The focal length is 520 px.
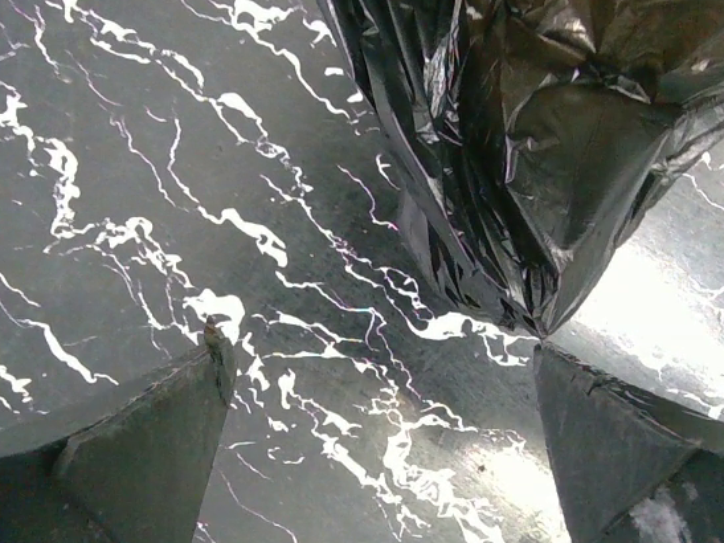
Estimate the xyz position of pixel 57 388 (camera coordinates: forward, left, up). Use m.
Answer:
(0.346, 0.201, -0.078)

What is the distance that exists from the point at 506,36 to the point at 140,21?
0.30 metres

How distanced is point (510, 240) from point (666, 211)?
0.631 ft

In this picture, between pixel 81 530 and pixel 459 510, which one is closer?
pixel 81 530

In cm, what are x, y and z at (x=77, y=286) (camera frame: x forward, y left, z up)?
(34.6, 18.7, -1.0)

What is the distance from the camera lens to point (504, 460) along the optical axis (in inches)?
11.59

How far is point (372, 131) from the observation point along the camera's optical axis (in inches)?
12.44

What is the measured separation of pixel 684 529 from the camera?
0.07m

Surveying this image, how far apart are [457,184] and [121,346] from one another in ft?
0.91

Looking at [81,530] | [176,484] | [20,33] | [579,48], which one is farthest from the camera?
[20,33]

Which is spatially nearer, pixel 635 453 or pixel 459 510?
pixel 635 453

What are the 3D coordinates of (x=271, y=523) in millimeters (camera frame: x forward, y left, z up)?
(316, 56, -156)

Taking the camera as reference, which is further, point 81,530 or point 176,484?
point 176,484

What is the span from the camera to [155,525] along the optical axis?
105 mm

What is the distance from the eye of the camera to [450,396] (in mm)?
301

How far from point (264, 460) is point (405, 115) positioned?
251 millimetres

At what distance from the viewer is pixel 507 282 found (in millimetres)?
147

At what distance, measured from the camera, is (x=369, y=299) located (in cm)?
31.2

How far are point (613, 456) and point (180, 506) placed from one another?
0.09 m

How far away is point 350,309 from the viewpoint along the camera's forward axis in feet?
1.03

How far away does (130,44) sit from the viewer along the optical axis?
34.7 centimetres

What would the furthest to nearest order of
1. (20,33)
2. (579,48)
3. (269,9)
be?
(20,33) → (269,9) → (579,48)

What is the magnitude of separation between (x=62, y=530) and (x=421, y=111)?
11.9 cm
